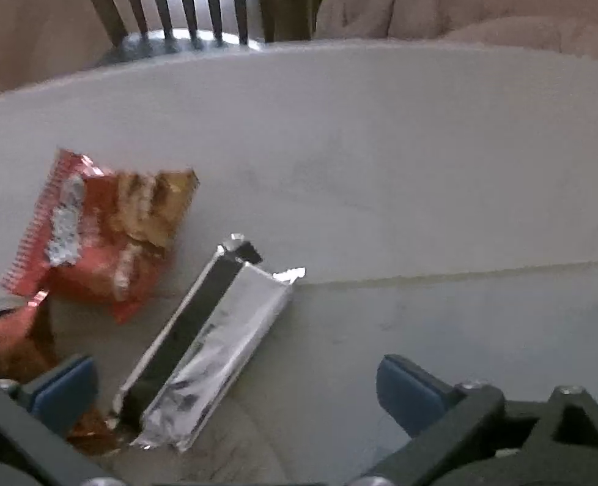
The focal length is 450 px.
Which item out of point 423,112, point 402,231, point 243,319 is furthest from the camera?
point 423,112

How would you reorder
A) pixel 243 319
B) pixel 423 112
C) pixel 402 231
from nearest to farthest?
pixel 243 319, pixel 402 231, pixel 423 112

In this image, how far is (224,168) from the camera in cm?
29.1

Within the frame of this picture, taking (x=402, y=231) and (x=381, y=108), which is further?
(x=381, y=108)

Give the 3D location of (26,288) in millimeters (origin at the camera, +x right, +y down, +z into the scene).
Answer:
(-163, 27, 239)

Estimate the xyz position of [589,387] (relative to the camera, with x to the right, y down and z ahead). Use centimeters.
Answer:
(18.1, 8.5, 22.7)

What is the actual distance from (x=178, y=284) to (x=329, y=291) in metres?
0.09

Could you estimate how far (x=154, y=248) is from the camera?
244 mm

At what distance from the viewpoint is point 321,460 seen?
0.720 feet

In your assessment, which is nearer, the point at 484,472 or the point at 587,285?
the point at 484,472

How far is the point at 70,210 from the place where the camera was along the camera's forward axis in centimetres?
25.2

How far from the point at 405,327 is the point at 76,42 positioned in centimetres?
175.2

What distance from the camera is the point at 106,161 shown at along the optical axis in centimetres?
29.7

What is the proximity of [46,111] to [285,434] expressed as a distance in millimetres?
305

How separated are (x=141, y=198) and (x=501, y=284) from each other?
0.22m

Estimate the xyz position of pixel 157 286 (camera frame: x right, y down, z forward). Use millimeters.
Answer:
(-83, 26, 260)

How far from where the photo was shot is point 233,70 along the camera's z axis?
327 millimetres

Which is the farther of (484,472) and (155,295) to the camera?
(155,295)

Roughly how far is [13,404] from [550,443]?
0.10 m

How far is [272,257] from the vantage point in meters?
0.27

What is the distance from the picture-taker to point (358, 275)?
0.26 metres

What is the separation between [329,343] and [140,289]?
0.352 ft

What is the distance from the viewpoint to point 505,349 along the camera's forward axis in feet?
0.79
